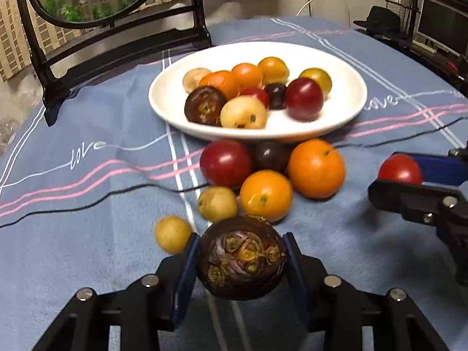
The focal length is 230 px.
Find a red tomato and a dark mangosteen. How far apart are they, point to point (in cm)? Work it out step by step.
Red tomato: at (398, 169), depth ~ 10.3 cm
Dark mangosteen: at (241, 261), depth ~ 9.6 cm
Gap in the image plane ~ 9.6 cm
Depth gap = 10.3 - 9.6 = 0.7 cm
Total distance = sqrt(gap in the image plane**2 + depth gap**2) = sqrt(9.6**2 + 0.7**2) = 9.6 cm
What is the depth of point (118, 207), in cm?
16.4
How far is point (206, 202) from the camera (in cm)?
14.7
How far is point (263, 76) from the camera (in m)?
0.247
